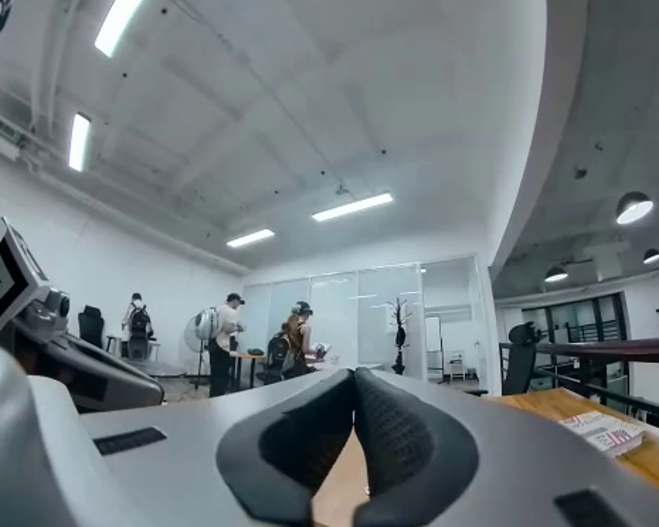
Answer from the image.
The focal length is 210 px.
**which is deeper the point at (461,327) or the point at (489,118)**
The point at (461,327).

**What's the camera depth reading for the point at (184,315) (feet)?**
16.2ft.

**Could you check if the point at (301,247) is closer to the camera than 40ft?**
Yes.

**What's the distance to the point at (265,80) from the camera position (feet)?**
8.0ft.

